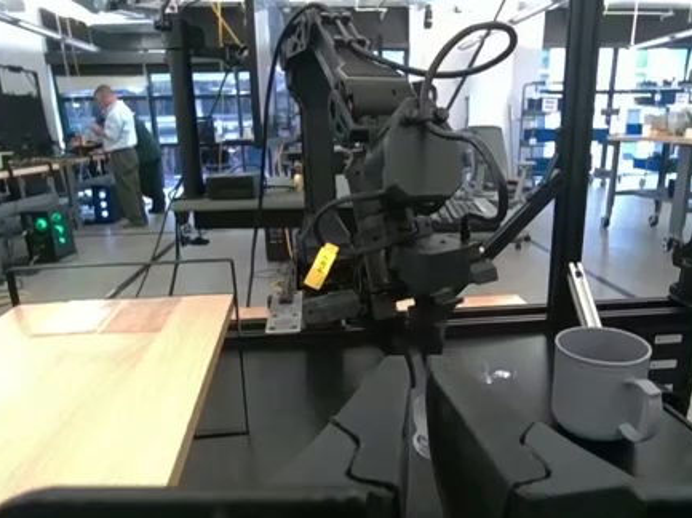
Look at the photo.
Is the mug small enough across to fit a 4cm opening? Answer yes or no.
no
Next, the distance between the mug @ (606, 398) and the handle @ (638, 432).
about 3.9cm
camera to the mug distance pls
about 47.1cm
